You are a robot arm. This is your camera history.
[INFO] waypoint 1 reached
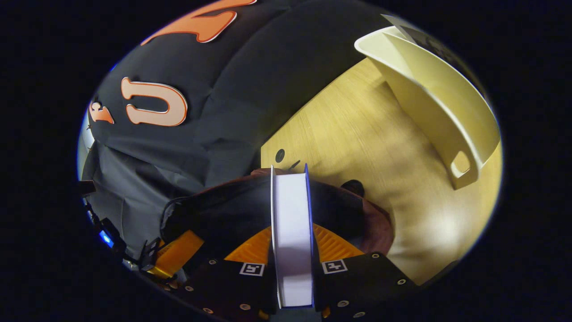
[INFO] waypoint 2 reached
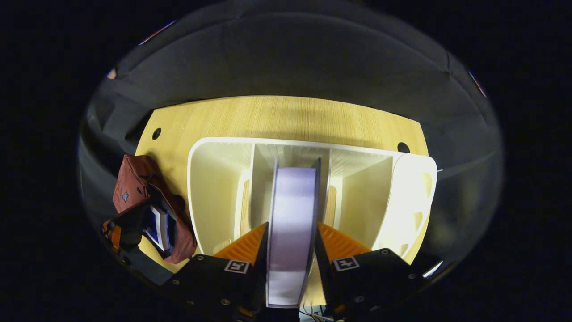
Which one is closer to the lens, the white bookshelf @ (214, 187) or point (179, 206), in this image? The white bookshelf @ (214, 187) is closer.
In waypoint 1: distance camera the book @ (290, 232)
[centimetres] It's about 11.1 centimetres away.
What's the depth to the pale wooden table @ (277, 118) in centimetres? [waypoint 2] Approximately 34.7 centimetres.
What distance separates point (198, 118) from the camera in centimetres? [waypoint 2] I'd say 36.0 centimetres.
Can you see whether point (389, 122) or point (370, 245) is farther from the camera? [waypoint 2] That's point (389, 122).
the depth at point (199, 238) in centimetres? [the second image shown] Looks like 15.2 centimetres.
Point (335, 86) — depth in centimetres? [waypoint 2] Approximately 25.4 centimetres.
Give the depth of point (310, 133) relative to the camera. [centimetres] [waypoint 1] Maybe 43.5 centimetres.
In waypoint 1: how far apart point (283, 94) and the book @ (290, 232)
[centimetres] roughly 41.6 centimetres
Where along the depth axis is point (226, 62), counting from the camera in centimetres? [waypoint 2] Somewhere near 17.9 centimetres.
